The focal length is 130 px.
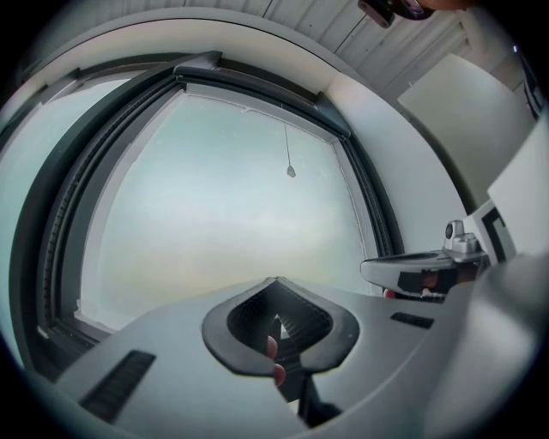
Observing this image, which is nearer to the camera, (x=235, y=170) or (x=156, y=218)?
(x=156, y=218)

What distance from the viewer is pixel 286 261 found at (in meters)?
0.265

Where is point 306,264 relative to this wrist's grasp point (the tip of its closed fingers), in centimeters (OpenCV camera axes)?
(6.5, 5.4, 17.3)

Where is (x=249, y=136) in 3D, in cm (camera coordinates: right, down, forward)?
(-8.1, -25.7, 36.8)

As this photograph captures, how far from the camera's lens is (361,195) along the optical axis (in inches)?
18.12

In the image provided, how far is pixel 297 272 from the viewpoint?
0.868 ft

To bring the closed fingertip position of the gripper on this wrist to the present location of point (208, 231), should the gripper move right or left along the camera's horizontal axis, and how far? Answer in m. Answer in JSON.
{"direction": "left", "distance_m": 0.130}

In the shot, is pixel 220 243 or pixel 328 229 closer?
pixel 220 243

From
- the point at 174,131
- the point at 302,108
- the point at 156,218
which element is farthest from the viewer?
the point at 302,108

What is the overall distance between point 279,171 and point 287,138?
197 millimetres

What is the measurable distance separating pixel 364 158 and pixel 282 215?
523mm

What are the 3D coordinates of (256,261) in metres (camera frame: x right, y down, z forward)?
(-0.036, 0.084, 0.240)

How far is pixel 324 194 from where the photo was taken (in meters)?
0.409

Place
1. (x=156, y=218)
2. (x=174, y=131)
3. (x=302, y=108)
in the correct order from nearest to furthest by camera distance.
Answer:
1. (x=156, y=218)
2. (x=174, y=131)
3. (x=302, y=108)

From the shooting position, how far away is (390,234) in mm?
361

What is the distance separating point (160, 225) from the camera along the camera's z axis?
19.0 cm

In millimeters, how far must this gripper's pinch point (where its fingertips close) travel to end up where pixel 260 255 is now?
144

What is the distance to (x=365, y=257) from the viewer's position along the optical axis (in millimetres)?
390

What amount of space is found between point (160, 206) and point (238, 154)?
0.224 m

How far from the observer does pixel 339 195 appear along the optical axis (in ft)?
1.467

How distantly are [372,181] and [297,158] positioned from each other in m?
0.336

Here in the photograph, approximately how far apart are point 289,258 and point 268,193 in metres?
0.161

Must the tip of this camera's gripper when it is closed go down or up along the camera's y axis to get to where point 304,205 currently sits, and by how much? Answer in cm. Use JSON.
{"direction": "up", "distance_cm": 8.7}

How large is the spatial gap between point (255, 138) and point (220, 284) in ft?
1.346

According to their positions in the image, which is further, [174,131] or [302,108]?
[302,108]

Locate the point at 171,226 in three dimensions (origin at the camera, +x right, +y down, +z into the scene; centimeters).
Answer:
(-18.7, 1.7, 19.8)

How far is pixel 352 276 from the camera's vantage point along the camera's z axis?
32.9 centimetres
